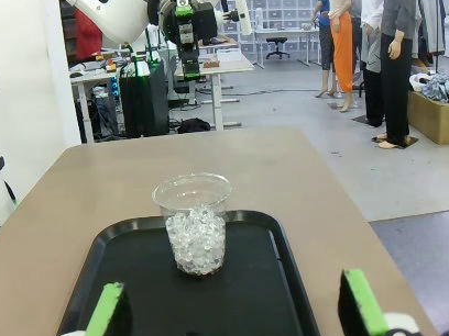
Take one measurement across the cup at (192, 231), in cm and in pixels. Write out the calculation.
True size ≈ 11.7 cm
Opposite edges: (192, 174), (192, 275)
Size in pixels = 275 - 174 = 101 px
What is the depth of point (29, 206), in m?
0.700
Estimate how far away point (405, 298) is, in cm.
36.6
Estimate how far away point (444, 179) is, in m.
2.543
